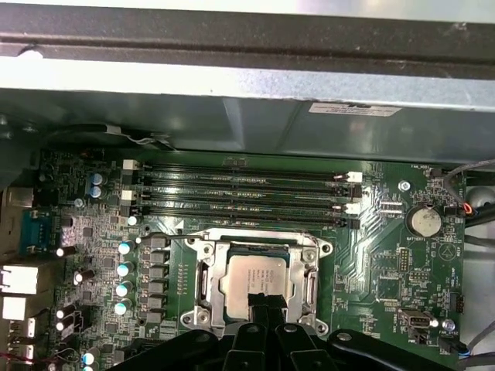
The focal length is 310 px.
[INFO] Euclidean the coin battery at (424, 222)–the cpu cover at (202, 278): 16 cm
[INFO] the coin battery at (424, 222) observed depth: 21 cm
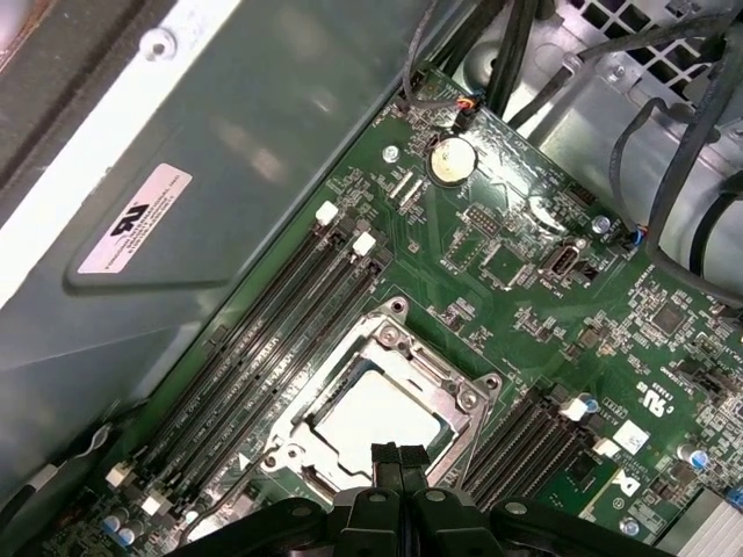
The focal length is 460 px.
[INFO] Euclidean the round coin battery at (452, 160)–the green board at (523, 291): 7 cm
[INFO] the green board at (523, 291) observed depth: 21 cm
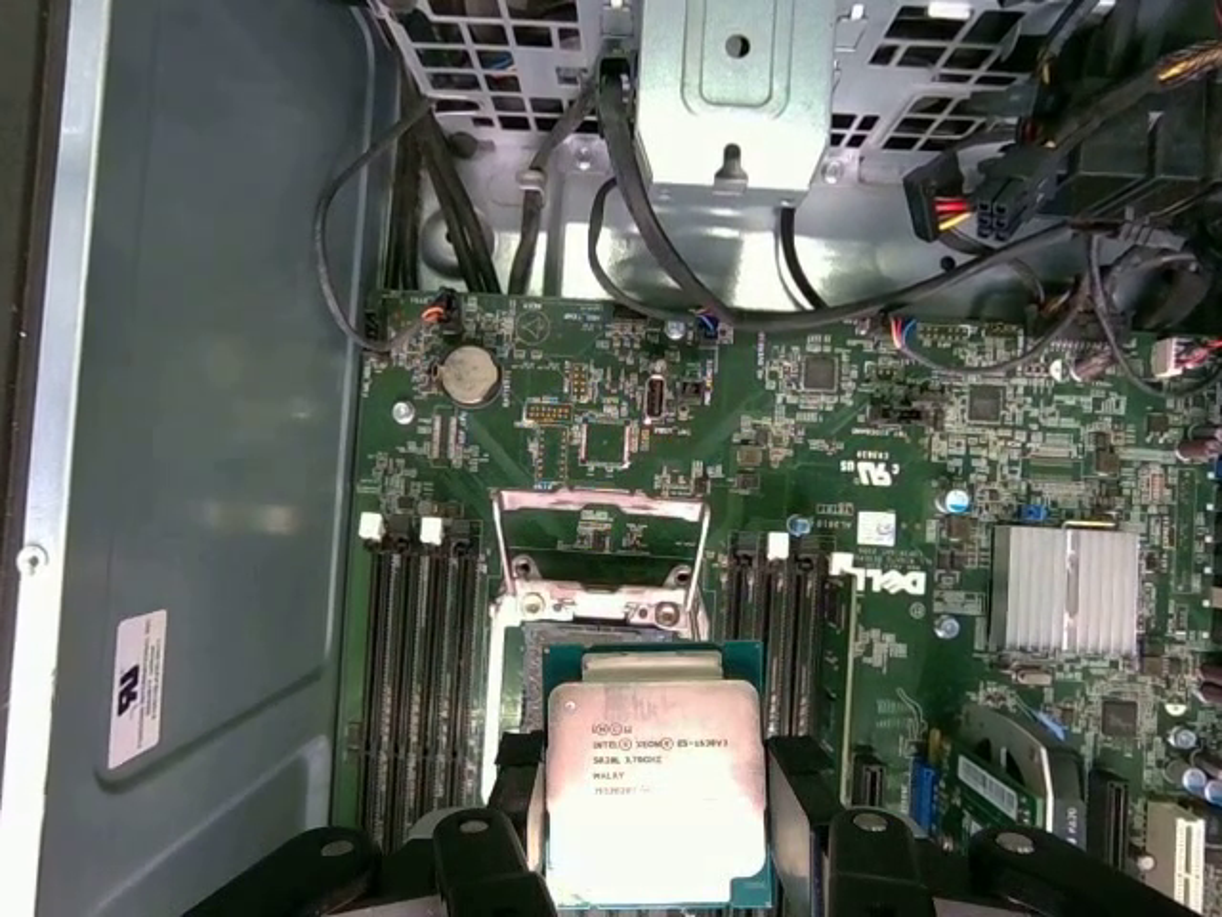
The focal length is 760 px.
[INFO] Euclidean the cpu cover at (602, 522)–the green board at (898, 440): 11 cm
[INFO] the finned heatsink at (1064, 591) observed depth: 25 cm
